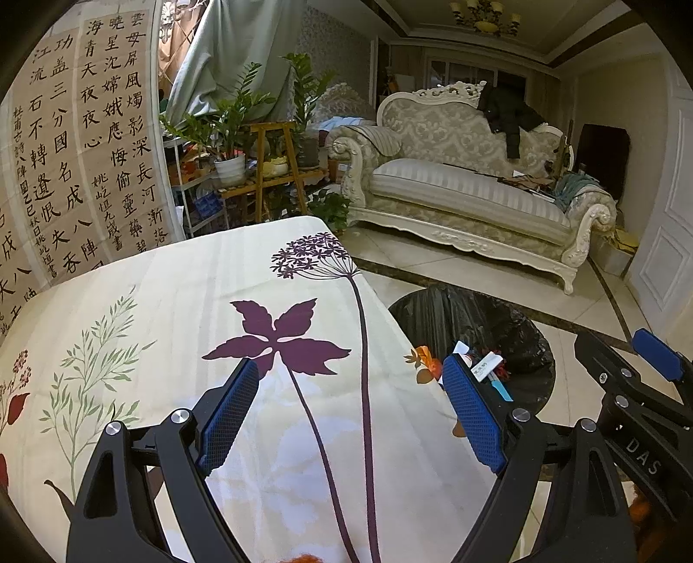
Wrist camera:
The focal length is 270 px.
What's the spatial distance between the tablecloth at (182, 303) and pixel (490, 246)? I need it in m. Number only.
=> 1.563
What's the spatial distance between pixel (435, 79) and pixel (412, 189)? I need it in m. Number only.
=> 4.606
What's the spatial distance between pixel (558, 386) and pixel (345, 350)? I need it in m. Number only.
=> 1.109
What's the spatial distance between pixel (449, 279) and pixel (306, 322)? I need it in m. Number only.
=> 1.268
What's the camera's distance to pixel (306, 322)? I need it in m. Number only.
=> 0.261
